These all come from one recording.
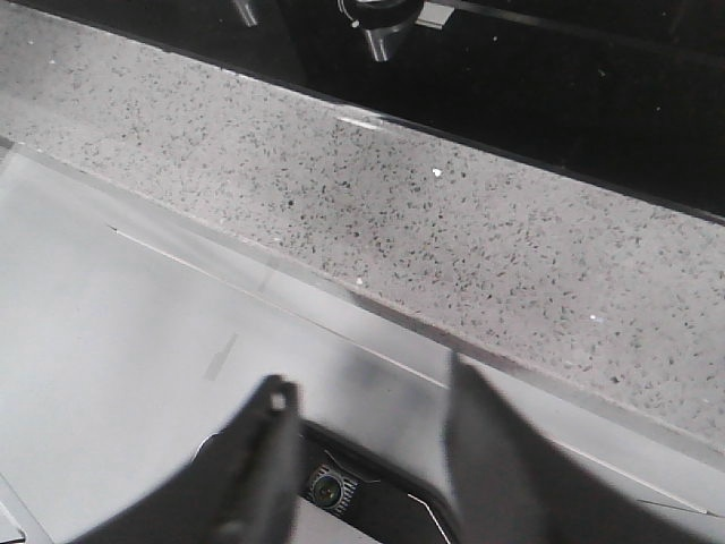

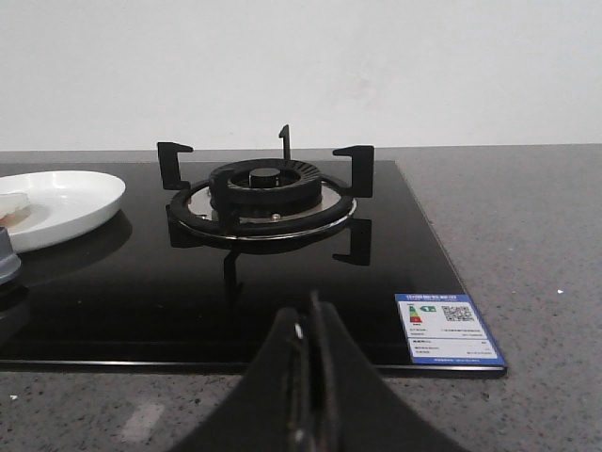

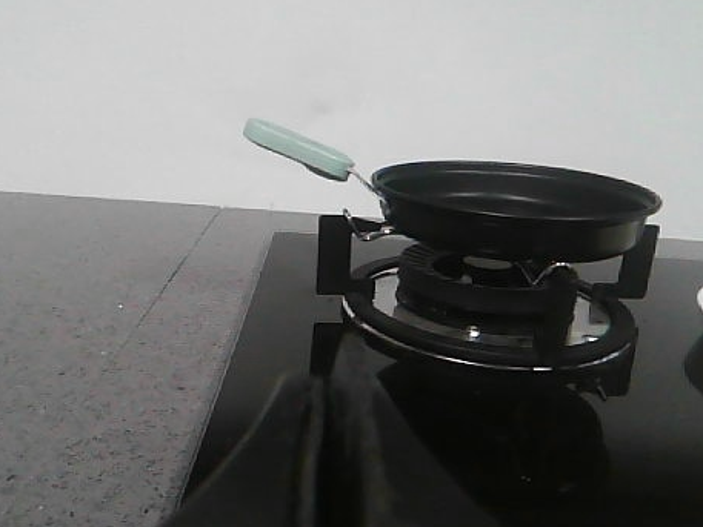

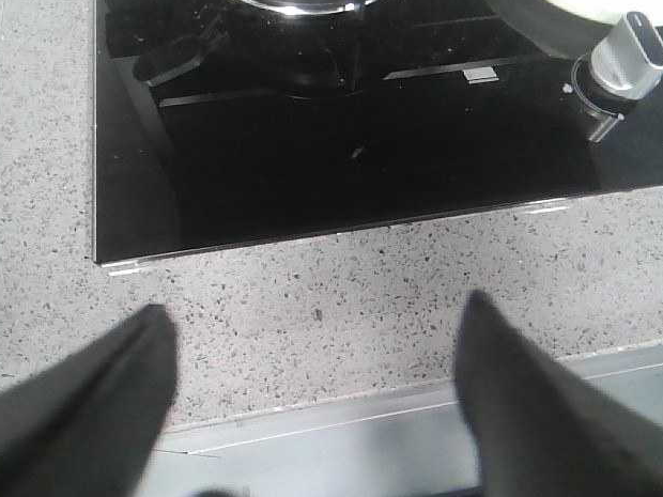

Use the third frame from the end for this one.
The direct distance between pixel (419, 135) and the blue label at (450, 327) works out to 0.50 m.
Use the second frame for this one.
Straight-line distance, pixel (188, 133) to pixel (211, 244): 0.39 m.
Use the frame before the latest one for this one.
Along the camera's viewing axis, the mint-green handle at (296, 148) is 0.38 m out.
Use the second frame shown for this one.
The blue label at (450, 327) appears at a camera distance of 0.27 m.
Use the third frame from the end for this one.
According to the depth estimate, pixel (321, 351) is 0.09 m from the camera.
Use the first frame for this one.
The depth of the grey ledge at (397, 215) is 0.26 m.
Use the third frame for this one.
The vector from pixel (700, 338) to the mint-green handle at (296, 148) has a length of 0.28 m.
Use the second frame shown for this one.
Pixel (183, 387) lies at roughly 0.24 m from the camera.
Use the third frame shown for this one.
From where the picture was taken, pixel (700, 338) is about 0.47 m away.
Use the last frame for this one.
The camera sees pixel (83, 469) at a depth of 0.08 m.
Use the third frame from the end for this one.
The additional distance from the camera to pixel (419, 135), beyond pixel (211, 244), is 0.34 m.
